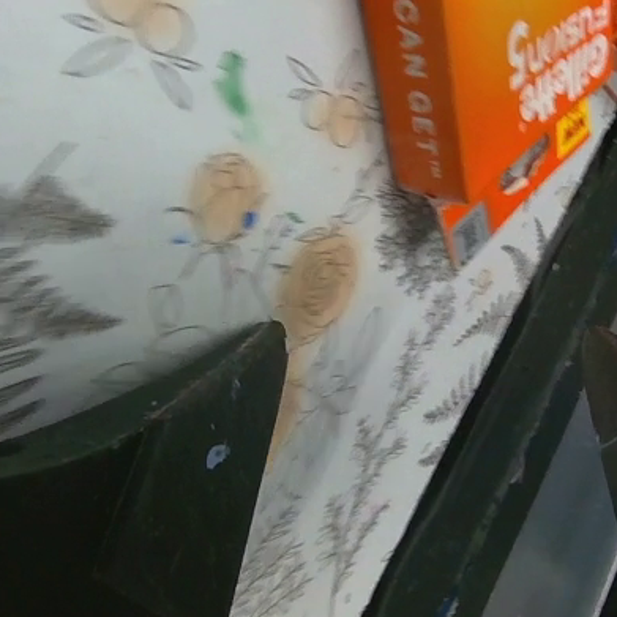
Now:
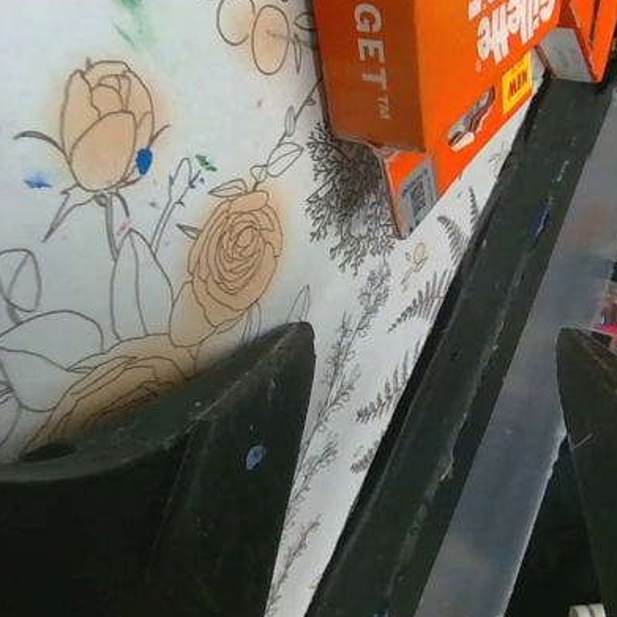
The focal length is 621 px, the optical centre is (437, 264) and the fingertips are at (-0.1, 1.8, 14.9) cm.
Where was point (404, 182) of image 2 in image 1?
[456, 225]
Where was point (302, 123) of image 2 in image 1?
[371, 180]
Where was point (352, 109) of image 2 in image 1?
[411, 169]
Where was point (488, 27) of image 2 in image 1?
[532, 93]
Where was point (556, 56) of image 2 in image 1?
out of view
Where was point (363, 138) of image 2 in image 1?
[421, 190]
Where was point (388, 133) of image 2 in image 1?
[440, 188]
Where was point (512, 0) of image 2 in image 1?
[557, 65]
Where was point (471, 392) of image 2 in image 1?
[543, 403]
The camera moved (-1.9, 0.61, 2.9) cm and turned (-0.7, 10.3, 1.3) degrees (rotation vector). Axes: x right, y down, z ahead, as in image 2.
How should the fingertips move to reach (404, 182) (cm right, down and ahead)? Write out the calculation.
Match in image 1: (456, 225)
Lens distortion: small
Corrected for the turn = (456, 225) rotated by (0.7, -10.3, -1.3) degrees = (343, 218)
Shift in x = 343 - 404 = -61 px
Pixels from centre = 343 - 437 = -94 px
Depth = (focal length × move right - pixels from centre × move ahead) / shift = (621 × (-1.9) - (-94) × 2.9) / (-61) = (-1179.9 - (-272.6)) / (-61) = -907.3 / (-61) = 14.9 cm
Right of the camera = (x - centre x) × depth / focal length = (404 - 437) × 14.9 / 621 = -0.8 cm
Down from the camera = (y - centre y) × depth / focal length = (182 - 264) × 14.9 / 621 = -2.0 cm
From the fingertips = (right, down, depth) - fingertips = (-0.8, -2.0, 14.9) - (-0.1, 1.8, 14.9) = (-0.7, -3.8, 0.0) cm
Between the fingers? no
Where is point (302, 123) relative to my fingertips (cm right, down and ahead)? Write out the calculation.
Match in image 1: (371, 180)
Lens distortion: small
Corrected for the turn = (371, 180) rotated by (0.7, -10.3, -1.3) degrees = (252, 172)
Shift in x = 252 - 302 = -50 px
Pixels from centre = 252 - 437 = -185 px
Depth = (focal length × move right - pixels from centre × move ahead) / shift = (621 × (-1.9) - (-185) × 2.9) / (-50) = (-1179.9 - (-536.5)) / (-50) = -643.4 / (-50) = 12.9 cm
Right of the camera = (x - centre x) × depth / focal length = (302 - 437) × 12.9 / 621 = -2.8 cm
Down from the camera = (y - centre y) × depth / focal length = (123 - 264) × 12.9 / 621 = -2.9 cm
From the fingertips = (right, down, depth) - fingertips = (-2.8, -2.9, 12.9) - (-0.1, 1.8, 14.9) = (-2.7, -4.7, -2.0) cm
Between the fingers? no
